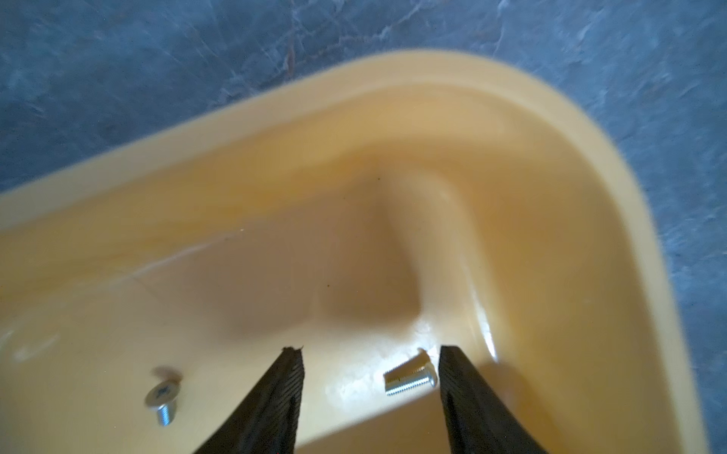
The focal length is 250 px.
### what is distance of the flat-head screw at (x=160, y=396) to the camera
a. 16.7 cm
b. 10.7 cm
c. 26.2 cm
b.

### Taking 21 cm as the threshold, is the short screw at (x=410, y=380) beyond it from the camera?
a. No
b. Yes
a.

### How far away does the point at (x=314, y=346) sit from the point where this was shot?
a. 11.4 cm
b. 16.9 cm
a.

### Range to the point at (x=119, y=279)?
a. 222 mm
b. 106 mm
b.

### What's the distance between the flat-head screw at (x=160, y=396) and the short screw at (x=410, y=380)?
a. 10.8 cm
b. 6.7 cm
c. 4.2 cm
a.

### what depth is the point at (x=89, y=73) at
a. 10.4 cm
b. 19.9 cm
a.

